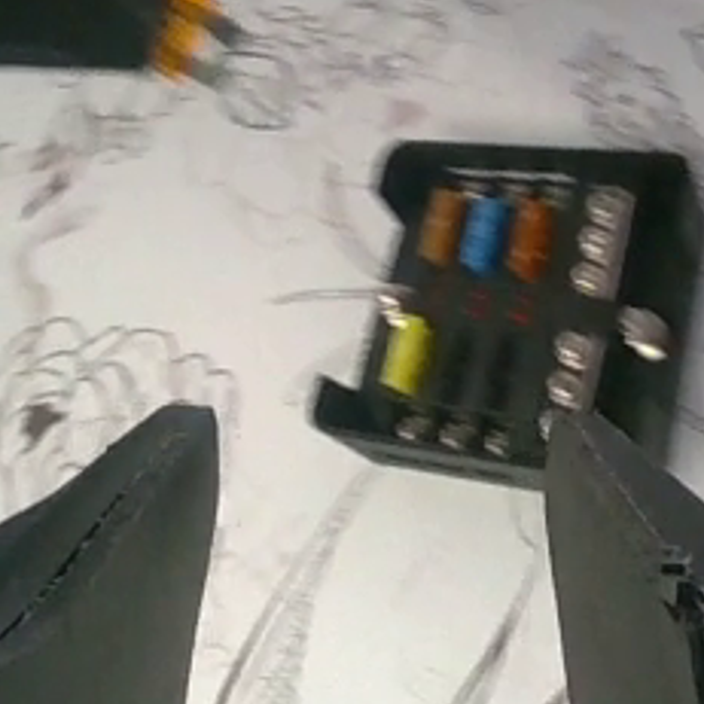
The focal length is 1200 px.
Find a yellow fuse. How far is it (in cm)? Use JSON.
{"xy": [409, 342], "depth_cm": 30.9}
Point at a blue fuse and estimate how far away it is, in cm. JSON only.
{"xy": [486, 236], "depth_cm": 31.2}
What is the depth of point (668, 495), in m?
0.109
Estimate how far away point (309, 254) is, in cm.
37.4
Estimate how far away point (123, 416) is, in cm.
37.9
